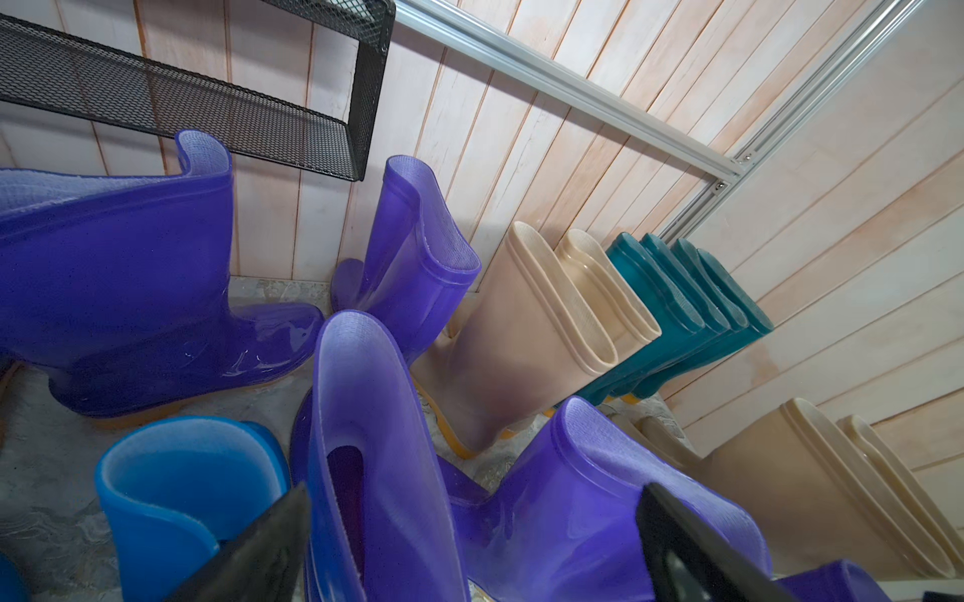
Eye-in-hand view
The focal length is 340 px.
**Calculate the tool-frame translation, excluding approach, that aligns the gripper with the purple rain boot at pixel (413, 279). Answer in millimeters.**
51 mm left / 22 mm down

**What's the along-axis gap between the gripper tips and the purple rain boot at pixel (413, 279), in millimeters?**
205 mm

